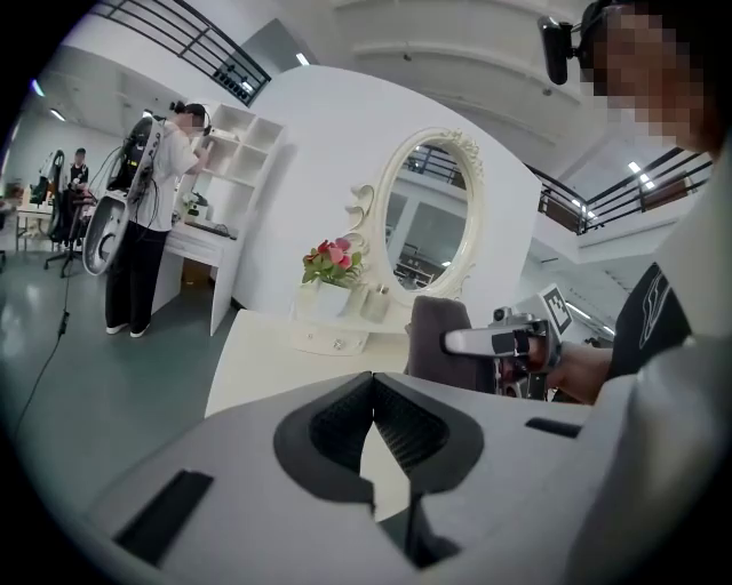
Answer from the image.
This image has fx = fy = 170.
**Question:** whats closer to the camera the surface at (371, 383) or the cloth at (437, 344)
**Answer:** the surface at (371, 383)

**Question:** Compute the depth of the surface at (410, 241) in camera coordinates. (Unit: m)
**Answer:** around 3.142 m

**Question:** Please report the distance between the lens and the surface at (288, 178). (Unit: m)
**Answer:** around 1.365 m

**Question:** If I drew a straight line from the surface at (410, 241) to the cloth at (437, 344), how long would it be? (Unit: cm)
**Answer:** around 320.6 cm

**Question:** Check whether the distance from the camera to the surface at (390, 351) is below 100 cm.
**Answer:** yes

